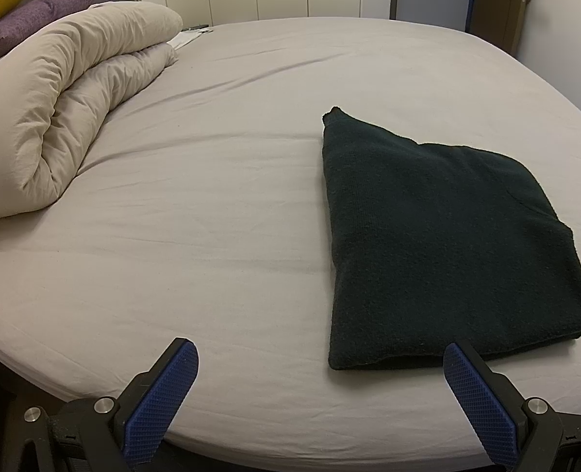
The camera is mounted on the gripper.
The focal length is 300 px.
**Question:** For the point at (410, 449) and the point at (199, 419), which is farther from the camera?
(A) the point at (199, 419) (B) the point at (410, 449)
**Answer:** (A)

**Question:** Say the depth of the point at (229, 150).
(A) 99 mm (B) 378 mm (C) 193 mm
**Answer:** (B)

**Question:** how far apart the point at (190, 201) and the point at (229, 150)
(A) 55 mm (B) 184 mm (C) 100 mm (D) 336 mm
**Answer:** (C)

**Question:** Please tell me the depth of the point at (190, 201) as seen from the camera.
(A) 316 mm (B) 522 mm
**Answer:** (A)

